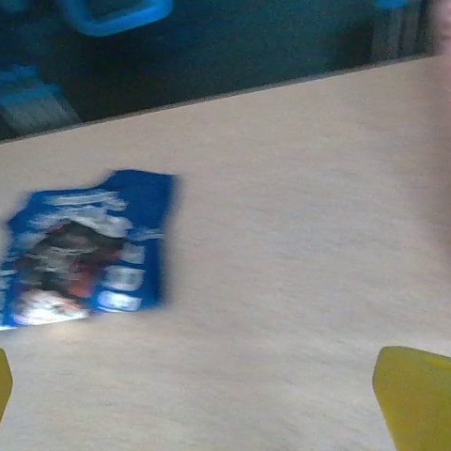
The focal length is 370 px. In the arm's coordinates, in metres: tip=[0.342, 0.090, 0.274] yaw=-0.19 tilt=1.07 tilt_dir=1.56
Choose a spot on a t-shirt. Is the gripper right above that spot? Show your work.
T-shirt: pixel (81, 252)
Going straight down, the gripper lands at: (292, 435)
Error right in the image ≈ -0.207 m
Error up in the image ≈ 0.190 m
Image right, in the arm's axes = (cos(yaw), sin(yaw)) = (cos(-0.19), sin(-0.19)) = (0.982, -0.189)
Image up, in the arm's axes = (-sin(yaw), cos(yaw)) = (0.189, 0.982)
Move = error right × image right + error up × image up = -0.207 × (0.982, -0.189) + 0.190 × (0.189, 0.982) = (-0.167, 0.226) m
New position = tip + move = (0.342, 0.090) + (-0.167, 0.226) = (0.175, 0.316) m
Distance to move = √((-0.167)² + 0.226²) = 0.281 m
Lined up (within 0.02 m)? 0.281 ≥ 0.02, so no
